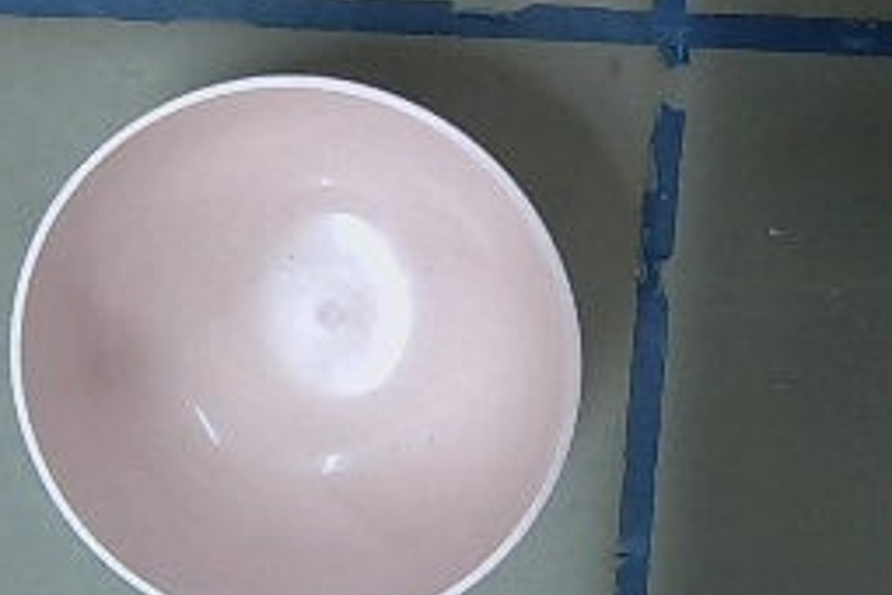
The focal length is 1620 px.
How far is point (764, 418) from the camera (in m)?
0.481
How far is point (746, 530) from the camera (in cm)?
48.8
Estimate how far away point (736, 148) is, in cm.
46.8
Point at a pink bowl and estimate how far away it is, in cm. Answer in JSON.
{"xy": [292, 327], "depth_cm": 47.8}
